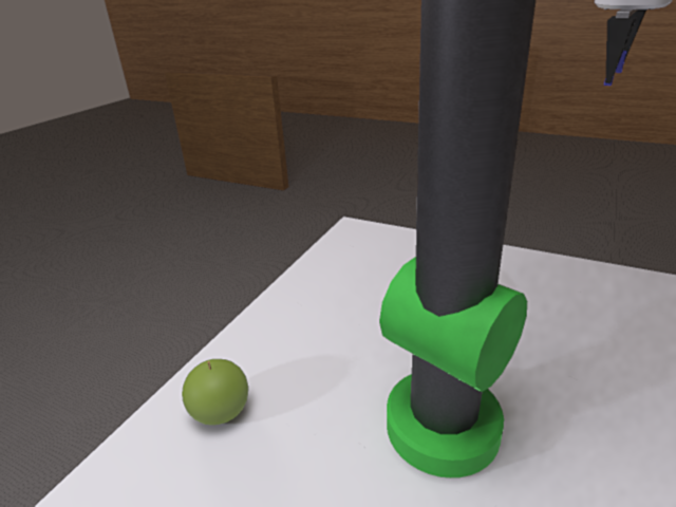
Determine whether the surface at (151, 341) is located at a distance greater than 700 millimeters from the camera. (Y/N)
Y.

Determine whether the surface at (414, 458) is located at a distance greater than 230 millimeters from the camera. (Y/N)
Y.

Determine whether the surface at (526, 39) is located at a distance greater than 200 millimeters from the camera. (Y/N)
Y.

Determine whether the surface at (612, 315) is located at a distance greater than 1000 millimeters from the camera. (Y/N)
N.

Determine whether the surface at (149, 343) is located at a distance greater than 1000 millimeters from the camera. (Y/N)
Y.

